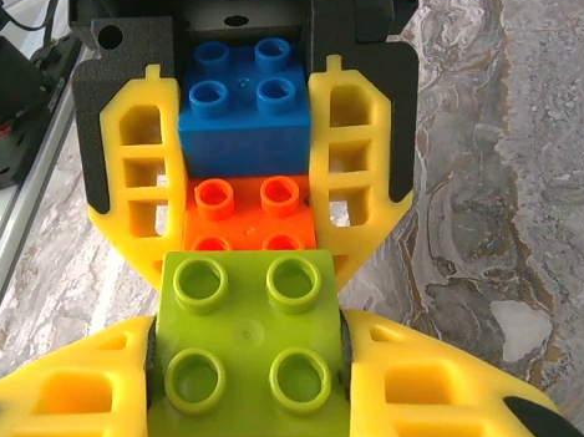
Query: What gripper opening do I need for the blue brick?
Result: 30 mm
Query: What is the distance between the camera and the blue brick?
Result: 118 mm
